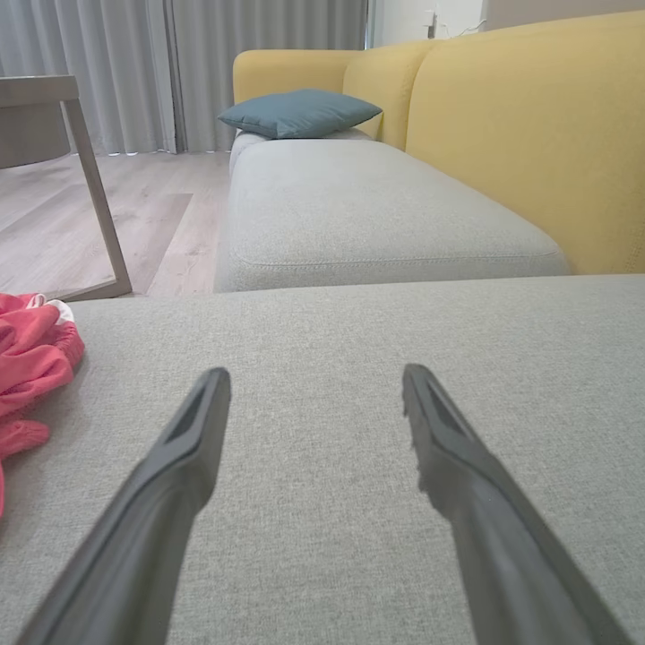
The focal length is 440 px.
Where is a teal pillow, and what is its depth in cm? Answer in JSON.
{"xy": [307, 113], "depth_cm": 160.5}
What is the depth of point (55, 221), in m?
1.926
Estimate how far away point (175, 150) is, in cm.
345.4
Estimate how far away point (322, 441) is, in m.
0.265
